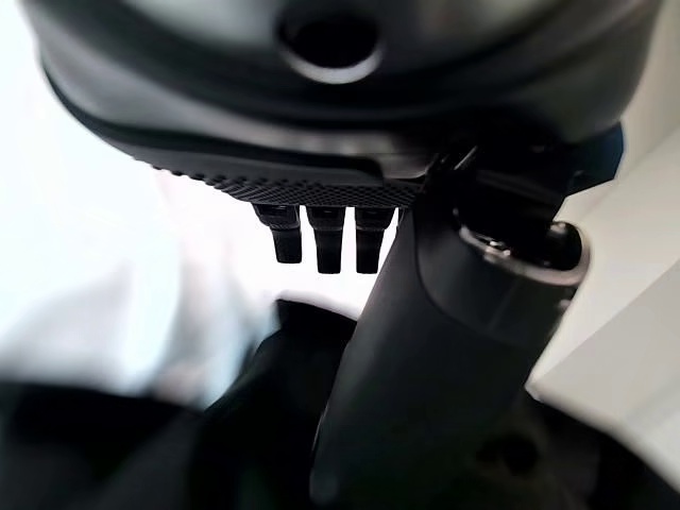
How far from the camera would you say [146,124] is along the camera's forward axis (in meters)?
0.053

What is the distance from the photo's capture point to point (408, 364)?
61 millimetres

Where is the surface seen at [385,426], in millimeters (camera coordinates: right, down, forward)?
(6, 34, 69)

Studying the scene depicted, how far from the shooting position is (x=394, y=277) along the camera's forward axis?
0.061 m

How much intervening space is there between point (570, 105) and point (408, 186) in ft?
0.089

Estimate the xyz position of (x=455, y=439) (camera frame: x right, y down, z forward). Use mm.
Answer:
(21, 36, 67)

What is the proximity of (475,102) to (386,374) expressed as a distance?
5.0cm

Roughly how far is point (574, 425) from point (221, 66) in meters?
0.203

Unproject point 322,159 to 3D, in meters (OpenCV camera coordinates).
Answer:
(-0.006, -0.019, 0.055)

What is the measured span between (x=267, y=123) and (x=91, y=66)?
2.7cm

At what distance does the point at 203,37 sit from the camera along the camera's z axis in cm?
4.3

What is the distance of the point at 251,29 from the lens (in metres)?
0.042

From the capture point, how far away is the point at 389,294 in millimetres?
62

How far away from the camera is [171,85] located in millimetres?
48

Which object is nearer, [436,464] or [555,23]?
[555,23]

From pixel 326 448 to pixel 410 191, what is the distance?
0.213 ft

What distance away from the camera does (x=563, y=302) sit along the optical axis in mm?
53

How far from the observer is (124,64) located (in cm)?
4.7

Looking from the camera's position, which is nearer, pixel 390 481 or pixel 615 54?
pixel 615 54
